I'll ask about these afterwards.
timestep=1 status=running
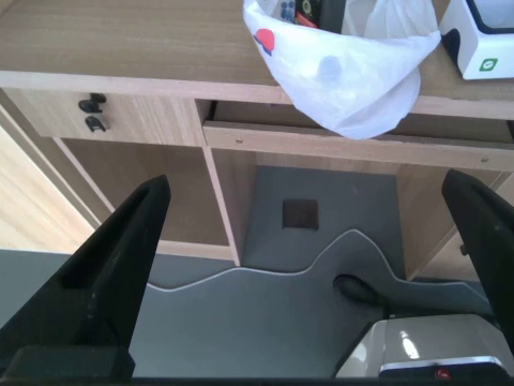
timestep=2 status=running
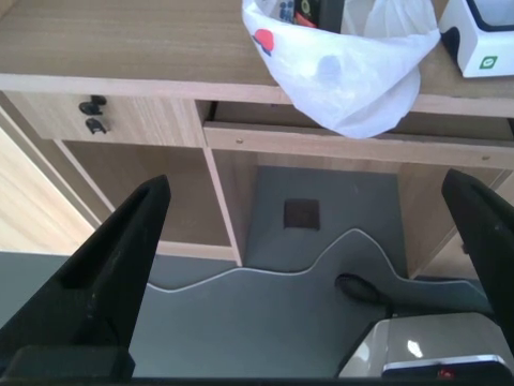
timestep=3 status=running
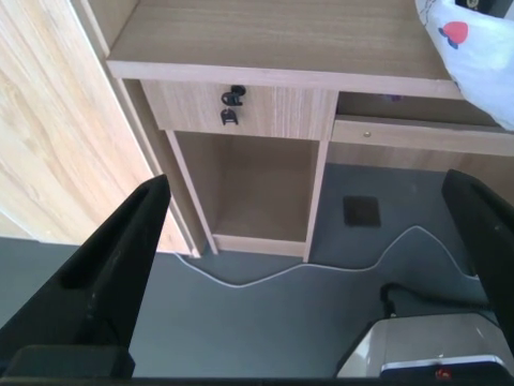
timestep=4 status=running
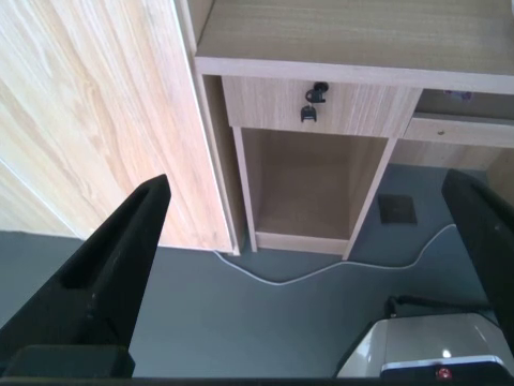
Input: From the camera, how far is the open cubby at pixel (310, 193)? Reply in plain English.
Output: It's 1068 mm away.
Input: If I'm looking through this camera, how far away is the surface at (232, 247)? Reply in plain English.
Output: Estimated at 1008 mm.
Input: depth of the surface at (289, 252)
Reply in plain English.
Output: 1101 mm, roughly.
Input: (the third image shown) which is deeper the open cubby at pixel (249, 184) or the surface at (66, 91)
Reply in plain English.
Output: The open cubby at pixel (249, 184).
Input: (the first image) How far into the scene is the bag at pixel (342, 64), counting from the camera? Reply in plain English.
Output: I'd estimate 387 mm.
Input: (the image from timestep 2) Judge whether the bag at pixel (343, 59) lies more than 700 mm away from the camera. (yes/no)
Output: No
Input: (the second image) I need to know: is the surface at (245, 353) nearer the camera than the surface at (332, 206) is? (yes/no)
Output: Yes
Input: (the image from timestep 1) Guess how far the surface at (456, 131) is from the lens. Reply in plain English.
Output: Looks like 551 mm.
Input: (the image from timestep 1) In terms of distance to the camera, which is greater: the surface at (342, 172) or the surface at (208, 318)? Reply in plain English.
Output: Farther: the surface at (342, 172)
